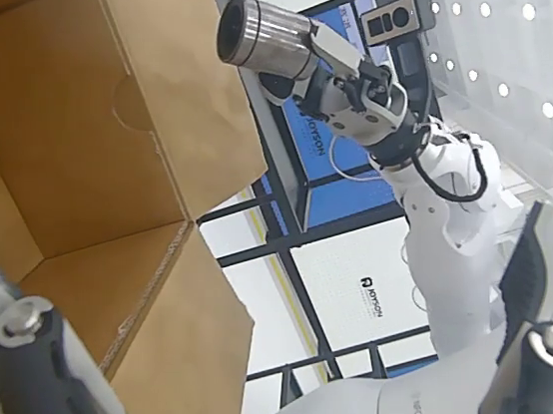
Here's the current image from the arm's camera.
Set the gripper width for the cylinder at [261, 36]: how wide is it?
=> 52 millimetres
What's the depth to the cylinder at [261, 36]?
=> 361 millimetres
I'd like the real length of the cylinder at [261, 36], please.
=> 78 millimetres
